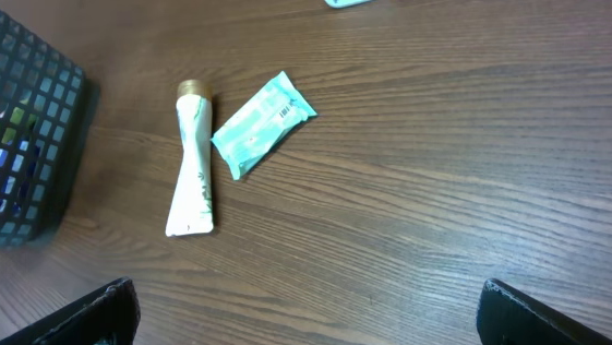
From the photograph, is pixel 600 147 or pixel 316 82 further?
pixel 316 82

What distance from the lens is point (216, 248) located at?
0.44 metres

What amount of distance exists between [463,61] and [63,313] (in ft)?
1.28

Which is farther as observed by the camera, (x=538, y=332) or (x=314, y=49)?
(x=314, y=49)

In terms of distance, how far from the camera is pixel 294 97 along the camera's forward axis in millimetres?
445

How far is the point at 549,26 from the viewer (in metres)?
0.34

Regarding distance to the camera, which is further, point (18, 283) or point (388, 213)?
point (18, 283)

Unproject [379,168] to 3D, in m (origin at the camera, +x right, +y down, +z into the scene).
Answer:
(0.076, -0.004, 0.371)

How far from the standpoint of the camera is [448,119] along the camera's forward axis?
0.35 meters

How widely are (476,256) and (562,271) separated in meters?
0.06

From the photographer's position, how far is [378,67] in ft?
1.36

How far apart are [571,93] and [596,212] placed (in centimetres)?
10.8

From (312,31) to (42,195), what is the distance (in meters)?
0.53

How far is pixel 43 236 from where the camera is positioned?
622 mm

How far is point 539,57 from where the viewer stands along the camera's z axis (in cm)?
33.2

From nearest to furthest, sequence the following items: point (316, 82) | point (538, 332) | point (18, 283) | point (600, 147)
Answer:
1. point (538, 332)
2. point (600, 147)
3. point (316, 82)
4. point (18, 283)

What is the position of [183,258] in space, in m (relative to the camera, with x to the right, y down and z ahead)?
(-0.159, 0.111, 0.458)

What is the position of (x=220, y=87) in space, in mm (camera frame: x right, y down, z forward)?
(-129, -129, 536)

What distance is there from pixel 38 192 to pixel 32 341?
663 mm

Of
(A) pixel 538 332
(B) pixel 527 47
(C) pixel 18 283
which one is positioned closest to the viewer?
(A) pixel 538 332

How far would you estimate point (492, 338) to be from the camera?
88mm

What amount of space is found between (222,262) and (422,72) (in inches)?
12.56

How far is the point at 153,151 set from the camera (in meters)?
0.56
